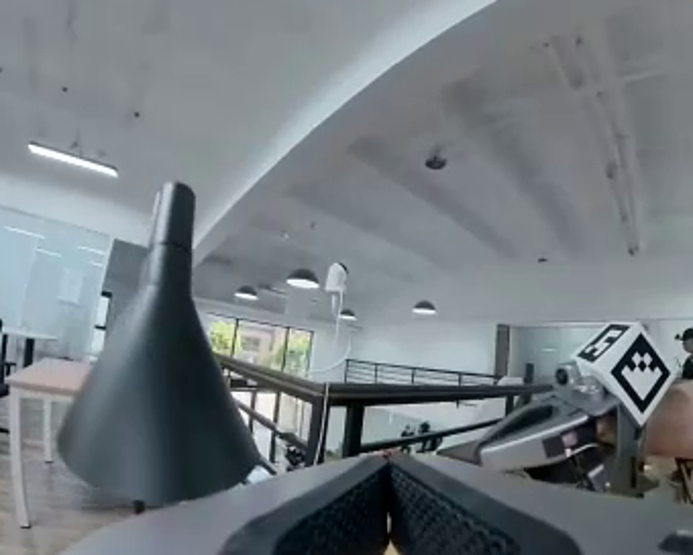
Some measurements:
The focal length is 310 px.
1. Could you estimate how much farther point <563, 305> is from the camera than point <206, 245>? No need to be exact. Spell it out.
One hundred seventy-eight centimetres
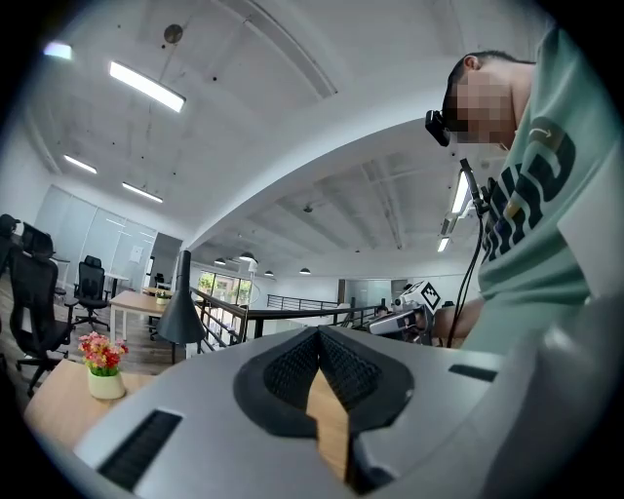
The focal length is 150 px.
2. Could you estimate how much farther point <253, 233> is from the camera than point <360, 170>? No need to be exact. Spell it out.
Three hundred eighteen centimetres
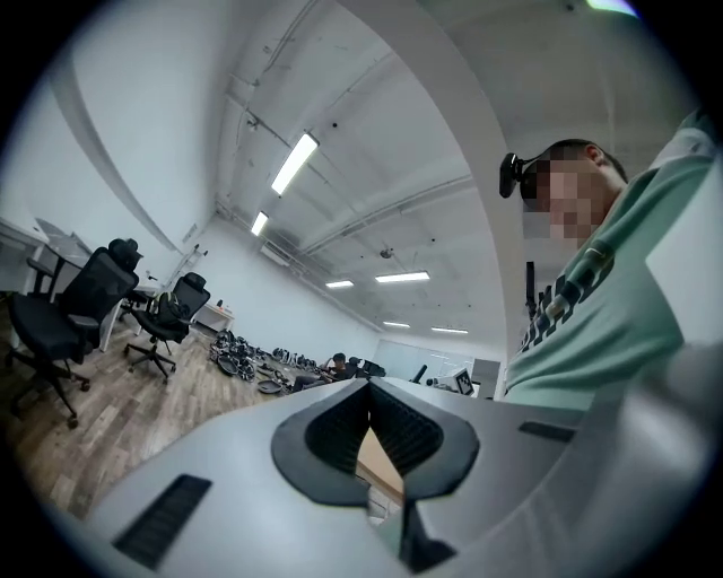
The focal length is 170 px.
3. Could you estimate how much farther point <354, 222> is from the camera than point <510, 221>? No need to be exact. Spell it out.
Two hundred thirty-nine centimetres
